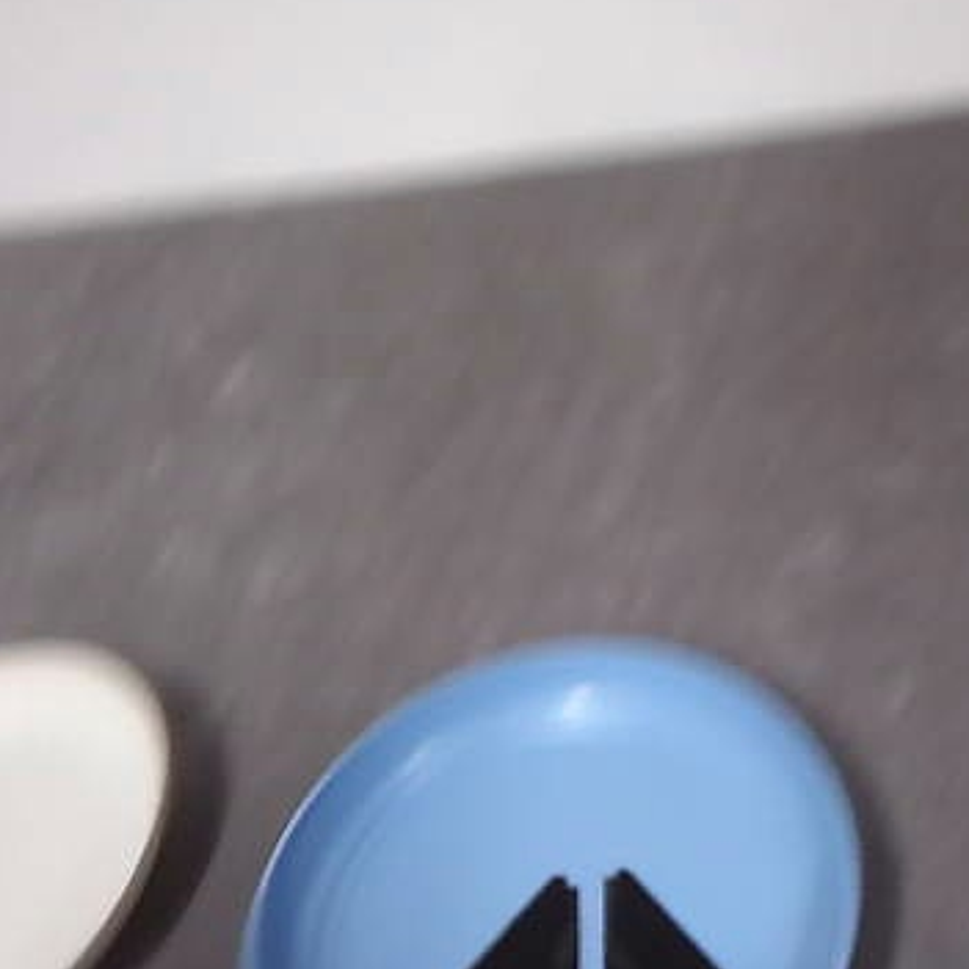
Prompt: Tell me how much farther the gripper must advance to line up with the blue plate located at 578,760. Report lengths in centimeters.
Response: 29.6 cm in the pointing direction.

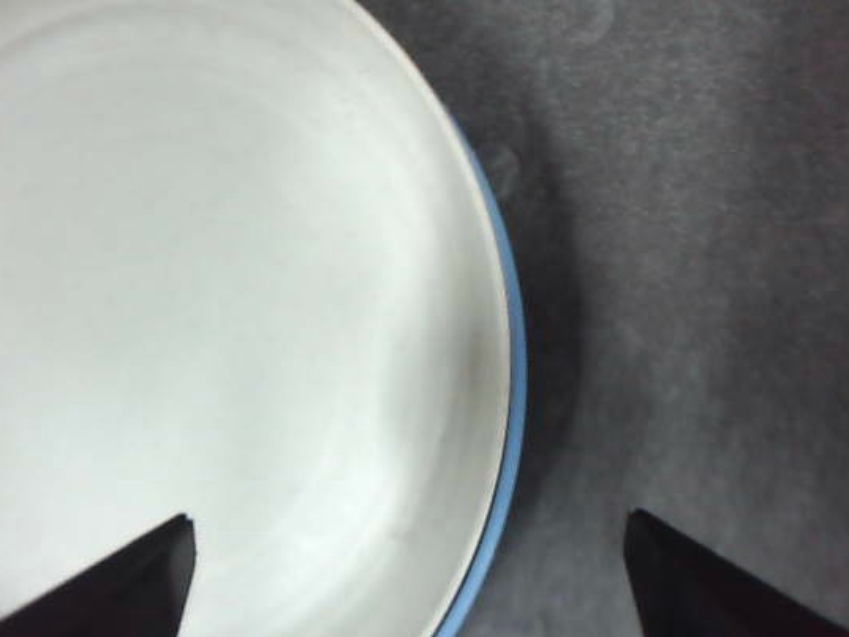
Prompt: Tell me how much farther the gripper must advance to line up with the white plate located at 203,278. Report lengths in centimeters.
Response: 8.8 cm in the pointing direction.

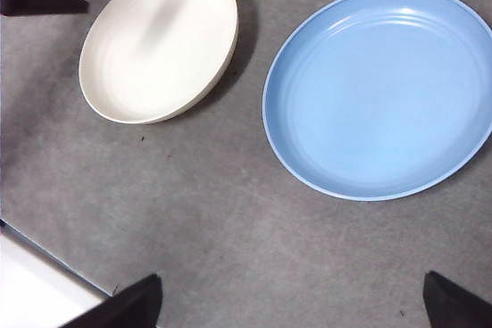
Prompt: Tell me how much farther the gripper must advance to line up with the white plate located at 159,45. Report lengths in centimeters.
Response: 39.0 cm in the pointing direction.

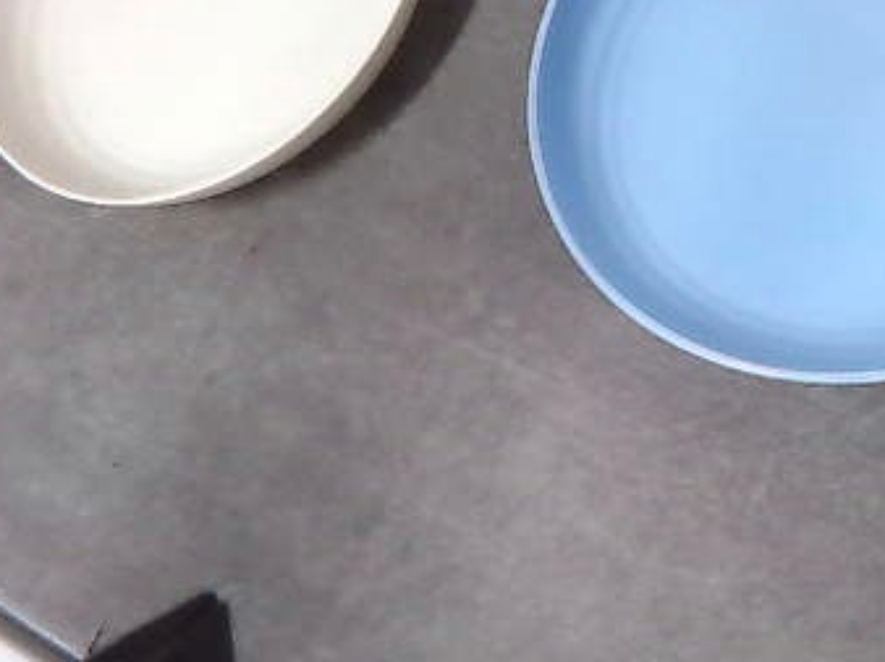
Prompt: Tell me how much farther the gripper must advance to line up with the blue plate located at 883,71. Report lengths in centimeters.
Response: 26.2 cm in the pointing direction.

